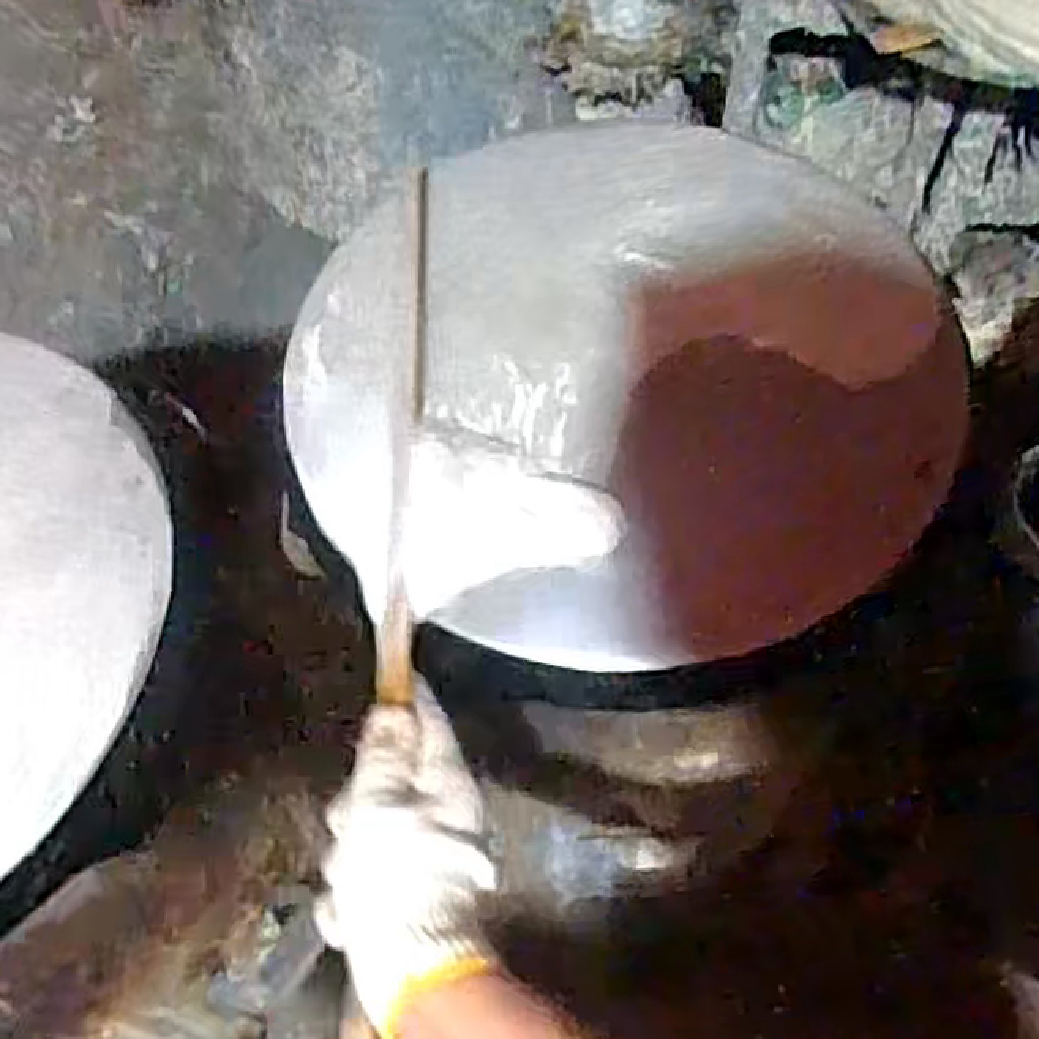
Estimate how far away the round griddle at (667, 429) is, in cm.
63.1
